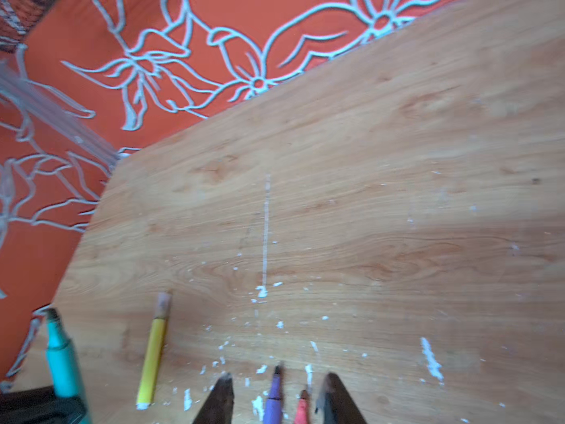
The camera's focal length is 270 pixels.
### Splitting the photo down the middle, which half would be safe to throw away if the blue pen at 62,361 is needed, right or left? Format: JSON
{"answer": "right"}

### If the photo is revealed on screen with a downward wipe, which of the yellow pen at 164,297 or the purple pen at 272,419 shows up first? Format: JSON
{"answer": "the yellow pen"}

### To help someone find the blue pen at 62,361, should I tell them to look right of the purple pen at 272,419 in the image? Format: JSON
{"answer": "no"}

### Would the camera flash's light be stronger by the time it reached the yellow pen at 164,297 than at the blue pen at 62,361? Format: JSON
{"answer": "no"}

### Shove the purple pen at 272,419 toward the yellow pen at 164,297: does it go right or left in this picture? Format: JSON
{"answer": "left"}

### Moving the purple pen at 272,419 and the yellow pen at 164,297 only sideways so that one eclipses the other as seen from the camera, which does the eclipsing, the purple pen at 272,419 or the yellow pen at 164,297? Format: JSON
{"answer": "the purple pen"}

